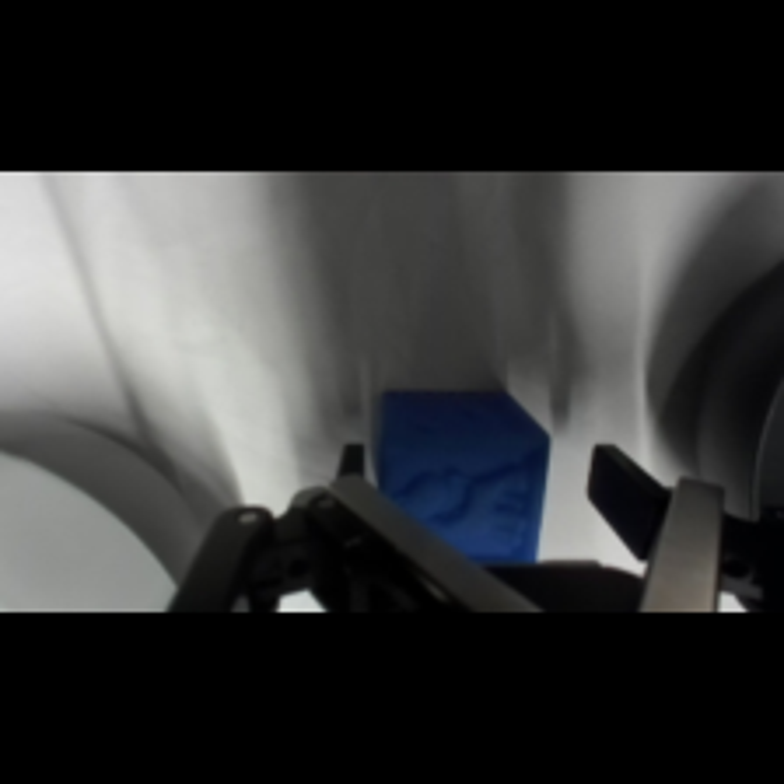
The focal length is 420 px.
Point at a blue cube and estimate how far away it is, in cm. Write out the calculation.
Location: (463, 470)
Edges: (379, 477), (544, 477)
Apparent span = 544 - 379 = 165 px
Actual span ≈ 5.5 cm
Depth = focal length · actual span / apparent span = 420 · 5.5 / 165 = 14.0 cm
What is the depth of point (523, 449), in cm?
14.0
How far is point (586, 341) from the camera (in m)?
0.18
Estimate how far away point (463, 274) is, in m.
0.17
